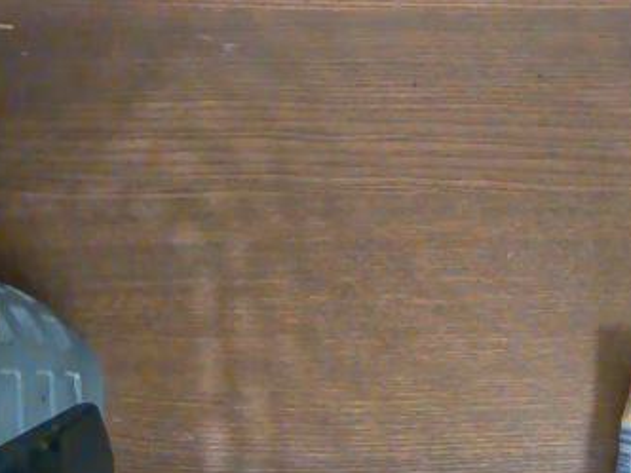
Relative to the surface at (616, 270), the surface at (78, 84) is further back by 7 centimetres.
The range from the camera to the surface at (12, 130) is 36 centimetres.
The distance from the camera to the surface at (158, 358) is 32 centimetres.
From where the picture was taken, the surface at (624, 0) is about 31 centimetres away.
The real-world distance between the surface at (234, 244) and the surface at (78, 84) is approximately 13 centimetres.
